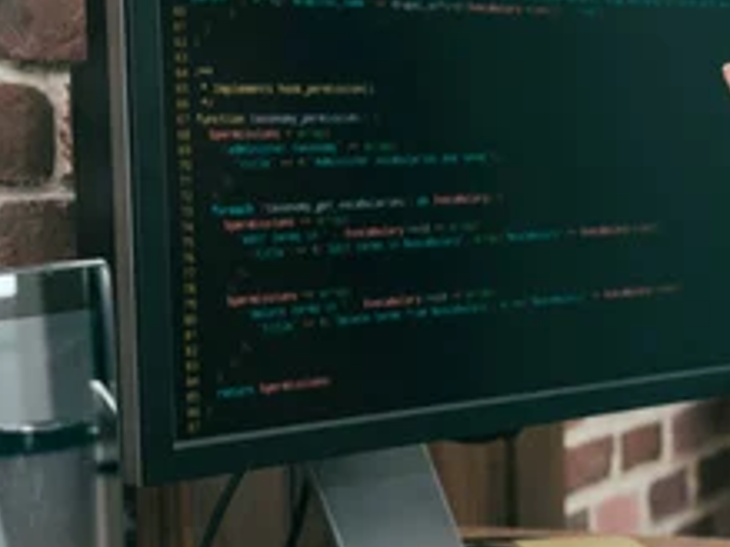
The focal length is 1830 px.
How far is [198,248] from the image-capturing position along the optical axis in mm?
1112

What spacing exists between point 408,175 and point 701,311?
323 mm

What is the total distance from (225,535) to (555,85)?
1.44ft

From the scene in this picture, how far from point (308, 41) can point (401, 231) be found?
146mm

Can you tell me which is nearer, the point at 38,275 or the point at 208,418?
the point at 38,275

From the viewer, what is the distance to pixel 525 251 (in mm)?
1293

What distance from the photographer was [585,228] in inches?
52.4

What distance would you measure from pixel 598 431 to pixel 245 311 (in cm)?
106

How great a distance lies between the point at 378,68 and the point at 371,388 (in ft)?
0.69

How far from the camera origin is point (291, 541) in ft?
4.52

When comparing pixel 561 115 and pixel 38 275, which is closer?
pixel 38 275

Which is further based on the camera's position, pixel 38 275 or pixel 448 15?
pixel 448 15

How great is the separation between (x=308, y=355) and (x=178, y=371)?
4.0 inches

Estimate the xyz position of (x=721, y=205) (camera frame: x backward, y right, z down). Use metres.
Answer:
(-1.43, 0.28, -0.05)

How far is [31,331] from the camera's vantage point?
945 mm

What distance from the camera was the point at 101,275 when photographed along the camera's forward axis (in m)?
0.99

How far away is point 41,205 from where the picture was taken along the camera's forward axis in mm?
1310

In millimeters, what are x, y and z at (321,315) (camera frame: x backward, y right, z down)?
(-1178, -27, 26)

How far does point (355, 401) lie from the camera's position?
3.95 ft

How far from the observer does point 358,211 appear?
3.91 ft

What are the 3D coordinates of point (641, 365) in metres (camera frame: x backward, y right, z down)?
(-1.38, 0.21, 0.07)
